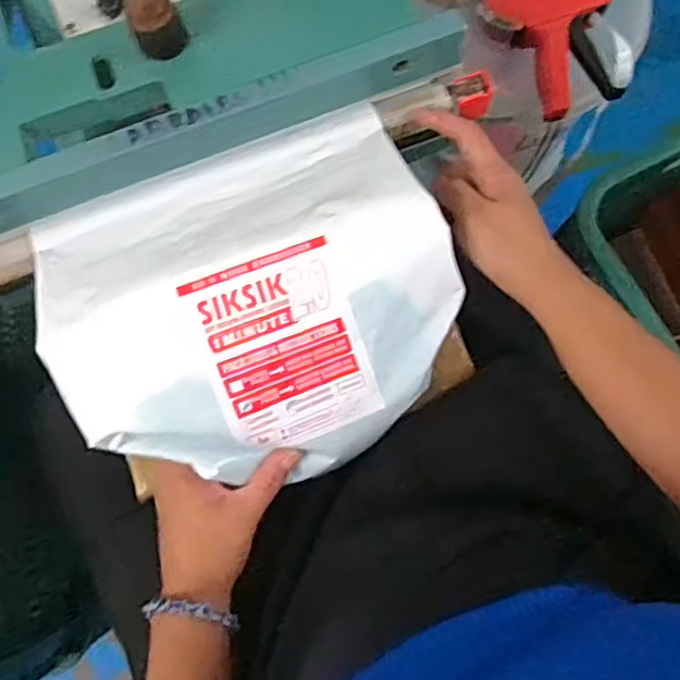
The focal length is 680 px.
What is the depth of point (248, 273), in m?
0.400
